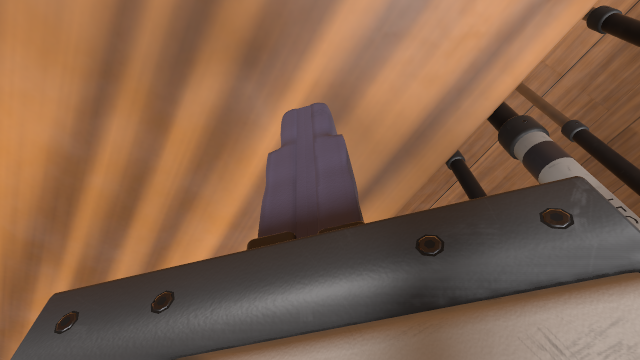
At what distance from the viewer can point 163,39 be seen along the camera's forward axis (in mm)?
188

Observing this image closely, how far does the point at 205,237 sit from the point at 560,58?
137.0 cm

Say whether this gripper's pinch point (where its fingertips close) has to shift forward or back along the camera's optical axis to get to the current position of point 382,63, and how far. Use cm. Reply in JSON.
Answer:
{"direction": "forward", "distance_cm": 5.2}

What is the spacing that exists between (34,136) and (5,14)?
0.074m

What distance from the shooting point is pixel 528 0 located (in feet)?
0.609

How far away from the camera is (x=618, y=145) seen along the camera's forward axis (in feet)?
4.684

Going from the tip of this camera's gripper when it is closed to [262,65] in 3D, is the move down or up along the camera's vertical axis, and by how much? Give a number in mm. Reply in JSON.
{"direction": "up", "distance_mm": 43}

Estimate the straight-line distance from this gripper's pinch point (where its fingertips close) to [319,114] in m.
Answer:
0.017

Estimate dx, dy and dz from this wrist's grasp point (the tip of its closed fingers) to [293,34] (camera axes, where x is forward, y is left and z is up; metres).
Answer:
(0.039, 0.010, 0.057)

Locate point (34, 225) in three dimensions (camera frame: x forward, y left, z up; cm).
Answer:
(26.7, 22.0, -3.5)

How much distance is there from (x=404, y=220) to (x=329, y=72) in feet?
0.514

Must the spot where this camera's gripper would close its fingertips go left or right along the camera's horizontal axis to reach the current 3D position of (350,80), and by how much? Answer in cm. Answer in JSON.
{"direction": "right", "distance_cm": 2.3}

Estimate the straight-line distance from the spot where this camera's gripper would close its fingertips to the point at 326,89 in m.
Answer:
0.068

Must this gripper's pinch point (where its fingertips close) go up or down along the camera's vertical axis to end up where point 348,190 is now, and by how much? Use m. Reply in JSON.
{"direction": "down", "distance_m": 0.026}

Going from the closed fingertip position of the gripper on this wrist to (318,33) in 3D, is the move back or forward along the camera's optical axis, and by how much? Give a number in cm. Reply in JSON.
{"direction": "forward", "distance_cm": 4.0}

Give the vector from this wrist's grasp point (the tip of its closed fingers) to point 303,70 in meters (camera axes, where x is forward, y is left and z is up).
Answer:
(0.052, 0.005, 0.041)

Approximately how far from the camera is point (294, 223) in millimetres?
91

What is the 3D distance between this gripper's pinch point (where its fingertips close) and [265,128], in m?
0.081

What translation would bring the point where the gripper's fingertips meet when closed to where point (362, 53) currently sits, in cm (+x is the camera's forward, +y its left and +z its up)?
(4.8, -2.9, 4.9)

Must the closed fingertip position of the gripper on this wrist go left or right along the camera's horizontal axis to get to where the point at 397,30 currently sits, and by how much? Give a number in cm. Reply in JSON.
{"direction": "right", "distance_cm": 4.7}
